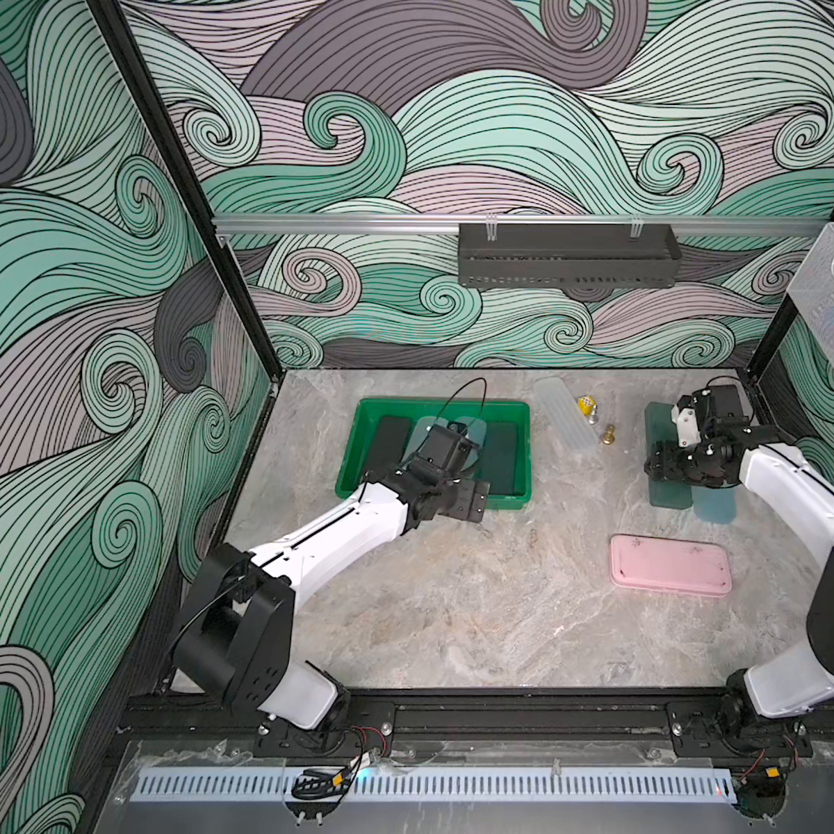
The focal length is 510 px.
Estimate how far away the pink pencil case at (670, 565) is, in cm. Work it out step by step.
True size ≈ 21.2 cm
Edge pixels: (609, 559), (731, 571)
Apparent size = √((731 − 609)² + (571 − 559)²) = 123 px
Distance = focal length × true size / apparent size = 510 × 21.2 / 123 = 87.9 cm
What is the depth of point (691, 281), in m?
1.077
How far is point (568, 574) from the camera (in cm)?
90.8
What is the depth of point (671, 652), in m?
0.824
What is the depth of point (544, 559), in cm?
92.8
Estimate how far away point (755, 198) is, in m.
0.949
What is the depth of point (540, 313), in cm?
115.5
